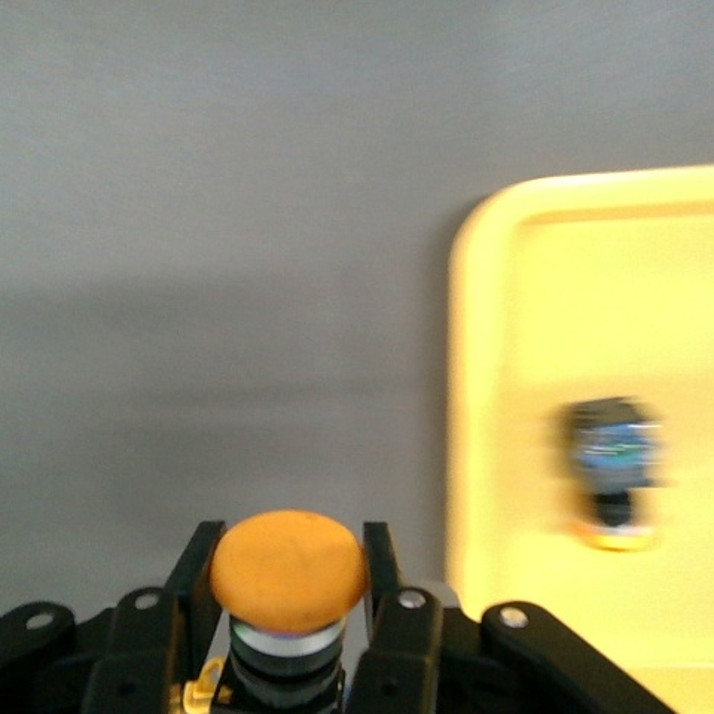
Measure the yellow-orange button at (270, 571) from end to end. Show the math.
Real span ≈ 3.5 cm
Edges: (211, 571), (365, 571)
Span in pixels = 365 - 211 = 154 px
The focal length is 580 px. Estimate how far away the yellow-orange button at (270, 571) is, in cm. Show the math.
Distance = focal length × real span / span in pixels = 580 × 3.5 / 154 = 13.2 cm
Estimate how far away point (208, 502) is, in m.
0.344
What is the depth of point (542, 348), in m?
0.293
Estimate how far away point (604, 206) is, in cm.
23.9
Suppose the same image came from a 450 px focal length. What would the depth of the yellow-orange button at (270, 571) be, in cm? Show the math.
Distance = focal length × real span / span in pixels = 450 × 3.5 / 154 = 10.2 cm
